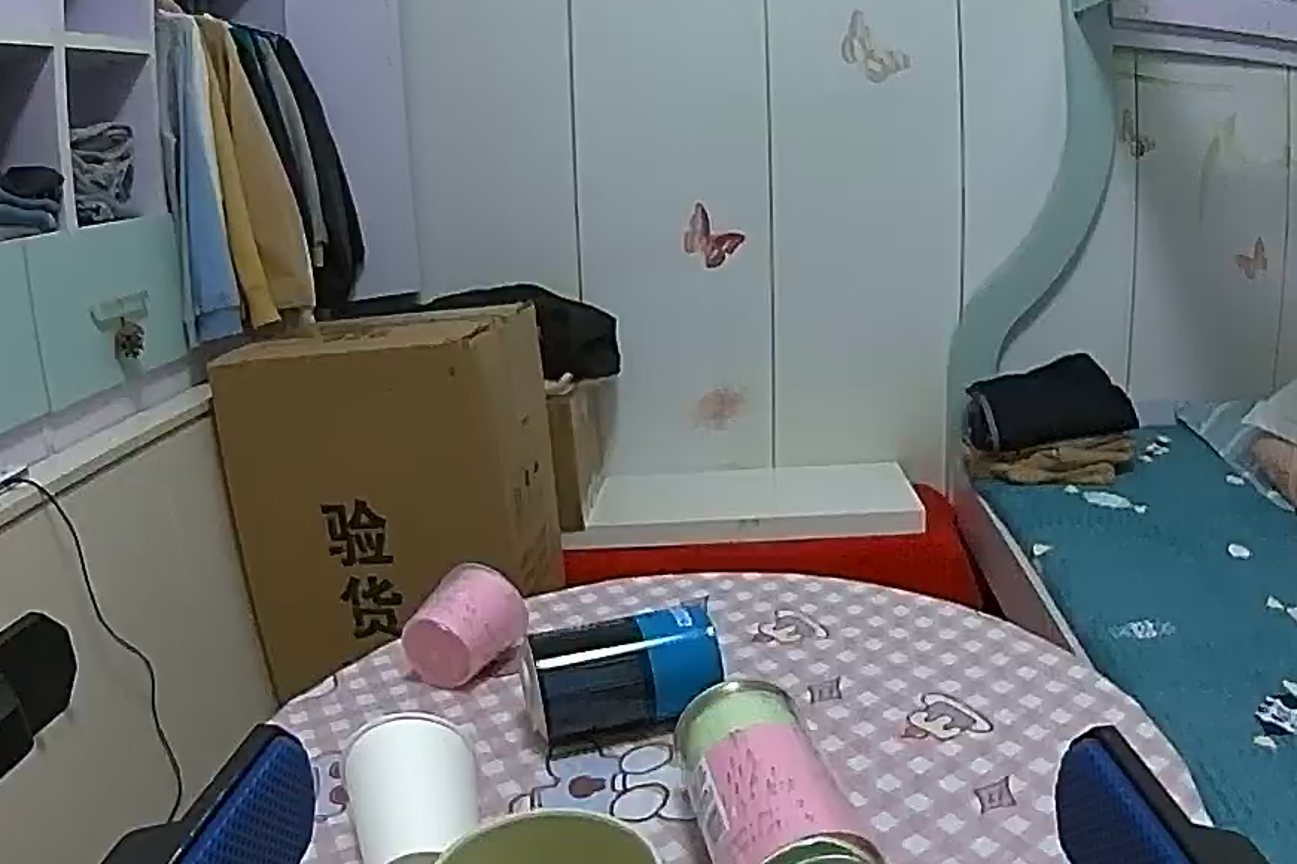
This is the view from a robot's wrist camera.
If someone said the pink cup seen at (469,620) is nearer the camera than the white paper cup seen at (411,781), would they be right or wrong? Wrong.
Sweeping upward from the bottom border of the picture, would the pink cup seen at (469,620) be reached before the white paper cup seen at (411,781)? No.
